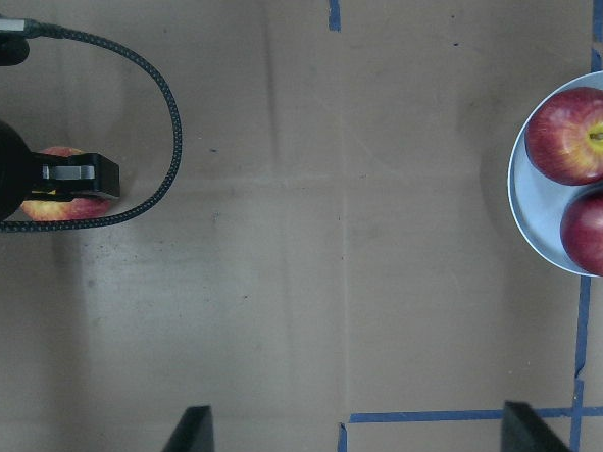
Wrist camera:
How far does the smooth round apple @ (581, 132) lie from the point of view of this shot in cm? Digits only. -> 36.5
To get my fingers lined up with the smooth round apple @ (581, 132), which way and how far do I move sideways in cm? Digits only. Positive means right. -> 18.8
